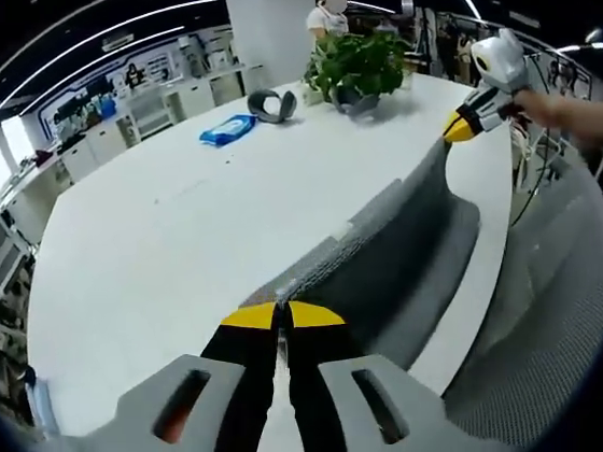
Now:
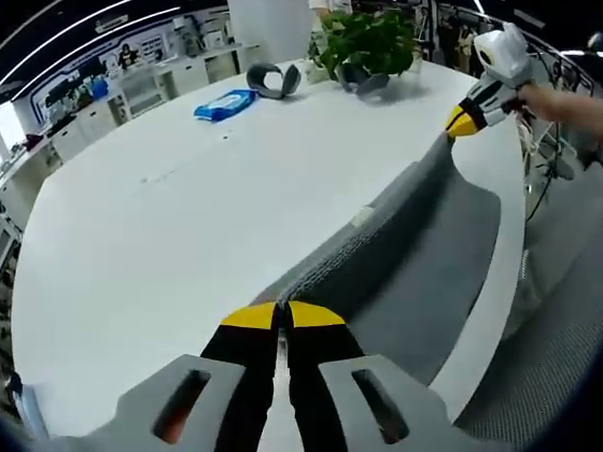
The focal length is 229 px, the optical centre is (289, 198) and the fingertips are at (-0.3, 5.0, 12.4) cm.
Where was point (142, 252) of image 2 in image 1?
[154, 262]
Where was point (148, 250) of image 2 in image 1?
[159, 260]
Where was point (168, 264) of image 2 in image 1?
[177, 272]
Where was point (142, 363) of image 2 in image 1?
[147, 362]
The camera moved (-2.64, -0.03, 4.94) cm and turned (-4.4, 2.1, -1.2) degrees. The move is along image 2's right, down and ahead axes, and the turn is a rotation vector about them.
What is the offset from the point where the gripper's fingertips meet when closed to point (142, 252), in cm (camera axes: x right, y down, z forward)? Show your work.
In image 1: (154, 262)
Lens distortion: too large to triangulate
Depth by eye ≈ 26.7 cm
Right of the camera ≈ -20.7 cm
Down from the camera ≈ 7.6 cm
From the fingertips = (right, down, depth) - fingertips = (-20.7, 7.6, 26.7) - (-0.3, 5.0, 12.4) = (-20.4, 2.6, 14.3) cm
If I closed now, would that point be between the fingertips? no
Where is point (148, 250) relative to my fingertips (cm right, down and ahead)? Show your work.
In image 1: (159, 260)
Lens distortion: too large to triangulate
Depth by eye ≈ 27.0 cm
Right of the camera ≈ -19.9 cm
Down from the camera ≈ 7.2 cm
From the fingertips = (right, down, depth) - fingertips = (-19.9, 7.2, 27.0) - (-0.3, 5.0, 12.4) = (-19.6, 2.2, 14.6) cm
If I closed now, would that point be between the fingertips? no
